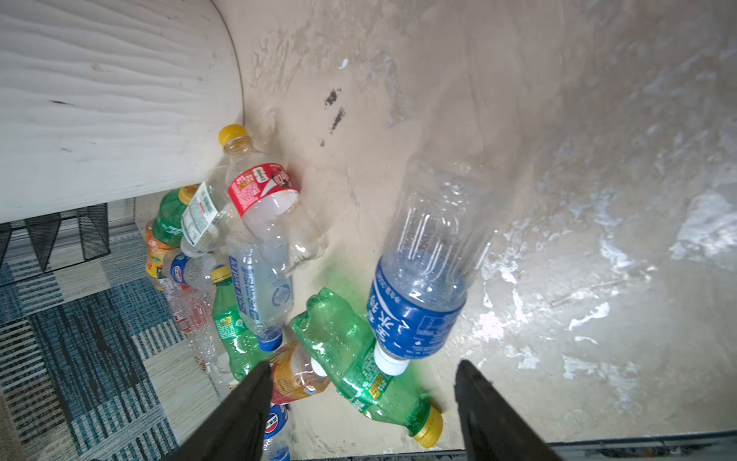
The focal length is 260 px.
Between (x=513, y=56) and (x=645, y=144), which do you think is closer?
(x=645, y=144)

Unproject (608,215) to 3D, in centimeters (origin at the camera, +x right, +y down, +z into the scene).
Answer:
(13.3, -0.6, 14.1)

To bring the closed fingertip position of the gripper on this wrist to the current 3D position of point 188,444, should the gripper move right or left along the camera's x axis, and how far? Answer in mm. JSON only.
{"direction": "left", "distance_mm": 40}

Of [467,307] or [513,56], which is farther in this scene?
[467,307]

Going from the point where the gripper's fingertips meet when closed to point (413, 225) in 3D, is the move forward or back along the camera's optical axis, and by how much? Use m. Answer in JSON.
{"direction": "forward", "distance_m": 0.051}

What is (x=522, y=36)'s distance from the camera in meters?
0.14

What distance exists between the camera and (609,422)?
0.16 metres

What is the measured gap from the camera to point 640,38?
12.0 cm

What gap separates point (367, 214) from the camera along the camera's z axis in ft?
0.78

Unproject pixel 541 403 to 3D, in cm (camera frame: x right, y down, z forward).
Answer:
(12.8, 11.9, 18.7)

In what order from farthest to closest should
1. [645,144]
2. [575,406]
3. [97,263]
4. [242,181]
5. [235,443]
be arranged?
[97,263]
[242,181]
[575,406]
[645,144]
[235,443]

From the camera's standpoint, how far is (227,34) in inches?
11.43

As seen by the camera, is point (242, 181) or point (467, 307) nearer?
point (467, 307)

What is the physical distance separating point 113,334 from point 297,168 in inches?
29.82

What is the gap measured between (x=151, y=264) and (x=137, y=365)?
33.1cm

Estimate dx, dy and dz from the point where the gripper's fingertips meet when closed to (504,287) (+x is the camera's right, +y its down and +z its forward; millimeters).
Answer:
(99, -12, 87)

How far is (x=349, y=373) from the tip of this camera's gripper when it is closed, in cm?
14.3

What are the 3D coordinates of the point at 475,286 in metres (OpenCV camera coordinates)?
(0.083, 0.041, 0.195)

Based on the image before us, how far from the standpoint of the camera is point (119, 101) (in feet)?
0.71

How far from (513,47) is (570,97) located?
41 mm

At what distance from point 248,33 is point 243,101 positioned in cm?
6.5

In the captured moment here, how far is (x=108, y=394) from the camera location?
609 millimetres

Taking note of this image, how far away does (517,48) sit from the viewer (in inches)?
5.77

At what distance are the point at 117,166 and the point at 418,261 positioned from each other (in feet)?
0.94

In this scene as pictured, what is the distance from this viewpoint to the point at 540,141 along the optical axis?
0.494ft

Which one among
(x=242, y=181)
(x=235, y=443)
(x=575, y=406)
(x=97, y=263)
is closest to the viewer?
(x=235, y=443)

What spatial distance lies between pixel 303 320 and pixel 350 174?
0.13 m
